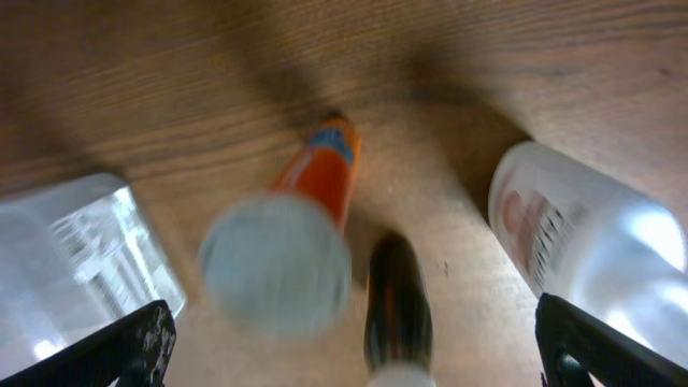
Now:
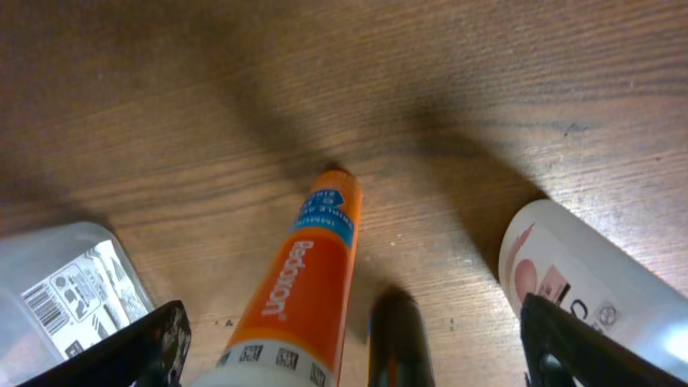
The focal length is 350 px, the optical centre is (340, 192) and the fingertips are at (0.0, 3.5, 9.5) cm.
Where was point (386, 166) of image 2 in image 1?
[383, 114]
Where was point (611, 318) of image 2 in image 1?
[580, 216]
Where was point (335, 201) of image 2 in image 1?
[337, 135]
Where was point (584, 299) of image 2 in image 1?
[559, 208]
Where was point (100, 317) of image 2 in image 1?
[119, 257]
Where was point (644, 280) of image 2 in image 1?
[610, 185]
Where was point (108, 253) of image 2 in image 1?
[125, 200]
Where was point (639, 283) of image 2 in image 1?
[605, 187]
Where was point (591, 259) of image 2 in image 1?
[567, 177]
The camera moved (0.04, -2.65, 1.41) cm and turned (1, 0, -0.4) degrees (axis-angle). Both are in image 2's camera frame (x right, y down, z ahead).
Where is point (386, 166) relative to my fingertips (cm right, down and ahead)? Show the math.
Match in image 1: (383, 114)
Lens distortion: small
Without the rotation = (383, 114) rotated by (-1, 0, 0.4) degrees = (383, 121)
Disparity in y = 121 - 166 = -45 px
Pixels from centre = 121 - 192 = -71 px
Depth = (focal length · move down - pixels from centre · move ahead) / disparity = (350 · (-2.65) - (-71) · 1.41) / (-45) = (-927.5 - (-100.11)) / (-45) = -827.39 / (-45) = 18.4 cm
Right of the camera = (x - centre x) · depth / focal length = (386 - 340) · 18.4 / 350 = 2.4 cm
Down from the camera = (y - centre y) · depth / focal length = (166 - 192) · 18.4 / 350 = -1.4 cm
Offset = (right, down, depth) - fingertips = (2.4, -1.4, 18.4) - (0.0, 3.5, 9.5) = (2.4, -4.9, 8.9) cm
Would the fingertips close on that exact spot? no
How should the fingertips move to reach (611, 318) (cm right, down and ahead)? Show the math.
Match in image 1: (580, 216)
Lens distortion: small
Without the rotation = (580, 216) rotated by (-1, 0, 0.4) degrees = (580, 224)
Disparity in y = 224 - 318 = -94 px
Pixels from centre = 224 - 192 = 32 px
Depth = (focal length · move down - pixels from centre · move ahead) / disparity = (350 · (-2.65) - 32 · 1.41) / (-94) = (-927.5 - 45.12) / (-94) = -972.62 / (-94) = 10.3 cm
Right of the camera = (x - centre x) · depth / focal length = (611 - 340) · 10.3 / 350 = 8.0 cm
Down from the camera = (y - centre y) · depth / focal length = (318 - 192) · 10.3 / 350 = 3.7 cm
Offset = (right, down, depth) - fingertips = (8.0, 3.7, 10.3) - (0.0, 3.5, 9.5) = (8.0, 0.2, 0.8) cm
Would the fingertips close on that exact spot? no
